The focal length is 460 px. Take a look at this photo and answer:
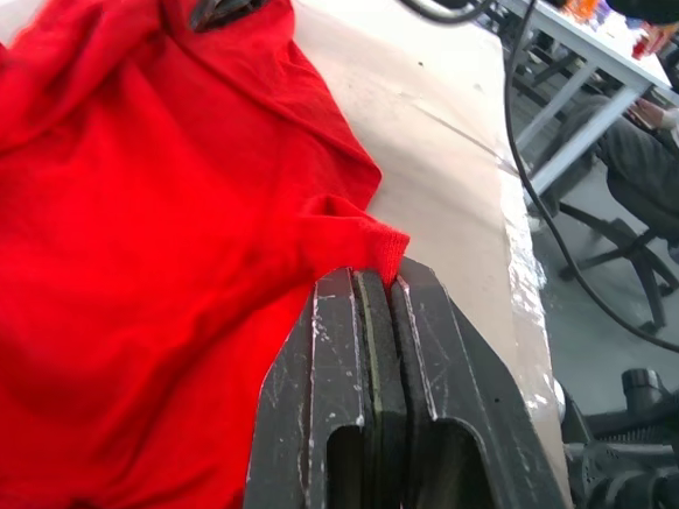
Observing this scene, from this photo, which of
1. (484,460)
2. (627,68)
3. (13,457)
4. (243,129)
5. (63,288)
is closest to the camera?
(484,460)

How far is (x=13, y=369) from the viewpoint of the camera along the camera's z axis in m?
0.13

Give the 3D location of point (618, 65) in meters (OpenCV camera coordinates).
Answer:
(0.717, -0.485, 1.182)

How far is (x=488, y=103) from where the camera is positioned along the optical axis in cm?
46.7

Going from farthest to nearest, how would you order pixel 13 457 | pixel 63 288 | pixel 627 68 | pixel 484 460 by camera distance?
pixel 627 68, pixel 63 288, pixel 13 457, pixel 484 460

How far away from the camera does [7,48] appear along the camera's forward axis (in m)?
0.21

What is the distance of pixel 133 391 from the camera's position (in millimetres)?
143

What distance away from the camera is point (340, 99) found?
0.34m

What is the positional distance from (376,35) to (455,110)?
112 mm

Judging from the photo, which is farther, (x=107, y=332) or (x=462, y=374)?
(x=107, y=332)

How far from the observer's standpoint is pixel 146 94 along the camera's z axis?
229mm

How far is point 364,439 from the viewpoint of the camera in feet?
0.19

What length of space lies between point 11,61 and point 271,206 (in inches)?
5.21

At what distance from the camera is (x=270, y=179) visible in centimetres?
23.9

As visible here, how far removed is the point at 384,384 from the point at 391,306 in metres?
0.02

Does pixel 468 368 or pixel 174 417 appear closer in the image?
pixel 468 368

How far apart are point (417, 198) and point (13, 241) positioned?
8.80 inches

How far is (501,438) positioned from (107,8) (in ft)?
0.94

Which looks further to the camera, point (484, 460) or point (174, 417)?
point (174, 417)

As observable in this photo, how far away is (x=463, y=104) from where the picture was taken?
17.22 inches

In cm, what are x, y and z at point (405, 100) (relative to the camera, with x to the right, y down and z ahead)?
(5.6, -13.0, 38.8)

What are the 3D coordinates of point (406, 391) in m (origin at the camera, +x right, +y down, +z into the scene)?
(0.009, 0.018, 0.061)

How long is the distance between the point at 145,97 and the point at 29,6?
3.57 inches
